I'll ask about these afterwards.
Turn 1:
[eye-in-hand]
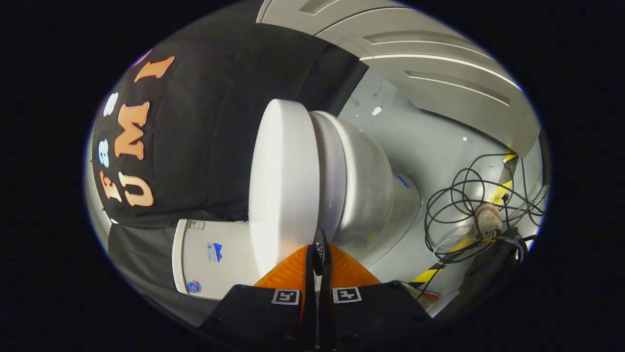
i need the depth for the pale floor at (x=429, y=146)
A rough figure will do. 38 cm
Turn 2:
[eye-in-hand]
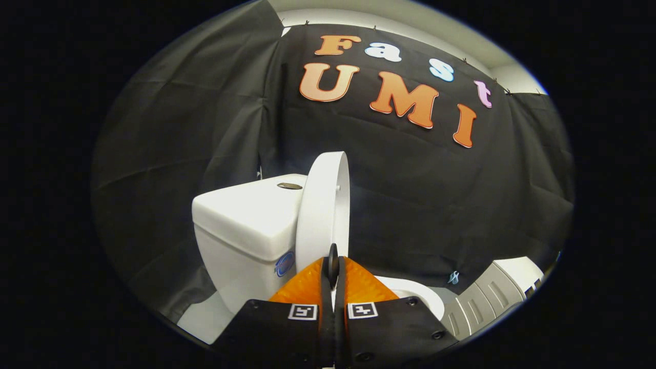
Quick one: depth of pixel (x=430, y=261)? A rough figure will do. 97 cm
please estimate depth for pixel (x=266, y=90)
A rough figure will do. 85 cm
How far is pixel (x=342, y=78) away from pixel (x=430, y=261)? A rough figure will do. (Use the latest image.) 153 cm
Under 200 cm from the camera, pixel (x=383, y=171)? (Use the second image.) yes
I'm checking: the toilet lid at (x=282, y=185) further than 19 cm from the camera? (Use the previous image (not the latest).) no
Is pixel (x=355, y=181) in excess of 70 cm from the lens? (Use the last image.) yes
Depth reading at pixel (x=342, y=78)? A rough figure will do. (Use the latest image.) 80 cm
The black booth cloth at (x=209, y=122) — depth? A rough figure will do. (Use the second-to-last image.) 64 cm
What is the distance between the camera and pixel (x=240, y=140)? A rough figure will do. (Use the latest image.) 82 cm
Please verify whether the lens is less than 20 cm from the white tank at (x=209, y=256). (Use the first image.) no
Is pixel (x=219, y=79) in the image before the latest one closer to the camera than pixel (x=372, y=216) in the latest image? yes
